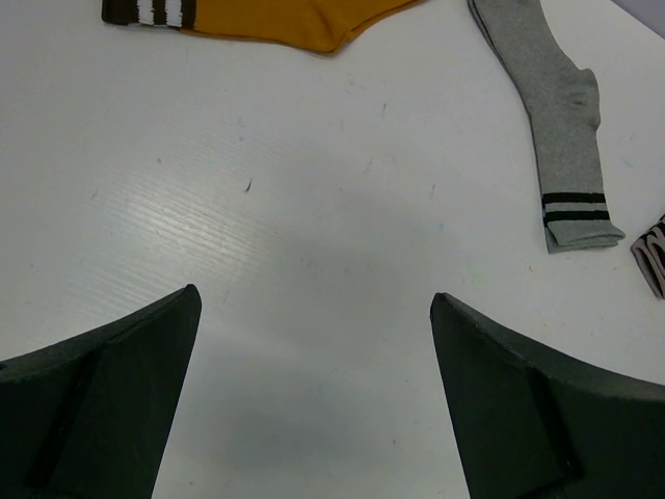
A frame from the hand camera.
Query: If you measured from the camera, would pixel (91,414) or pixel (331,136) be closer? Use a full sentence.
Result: Checking pixel (91,414) against pixel (331,136), the one with less depth is pixel (91,414).
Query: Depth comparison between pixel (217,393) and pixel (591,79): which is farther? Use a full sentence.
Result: Ranking pixel (217,393) and pixel (591,79) by depth, the farther comes out as pixel (591,79).
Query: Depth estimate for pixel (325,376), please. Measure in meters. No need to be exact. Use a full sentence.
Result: Pixel (325,376) sits 0.33 metres from the camera.
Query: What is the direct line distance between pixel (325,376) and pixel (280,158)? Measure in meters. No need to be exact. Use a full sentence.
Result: The Euclidean distance from pixel (325,376) to pixel (280,158) measures 0.18 metres.
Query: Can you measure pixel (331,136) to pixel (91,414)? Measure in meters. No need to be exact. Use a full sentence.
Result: From pixel (331,136) to pixel (91,414) it is 0.30 metres.
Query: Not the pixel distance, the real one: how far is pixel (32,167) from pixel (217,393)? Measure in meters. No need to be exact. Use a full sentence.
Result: Pixel (32,167) and pixel (217,393) are 0.21 metres apart.
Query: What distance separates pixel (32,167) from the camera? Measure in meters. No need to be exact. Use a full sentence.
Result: The distance between the lens and pixel (32,167) is 0.29 metres.
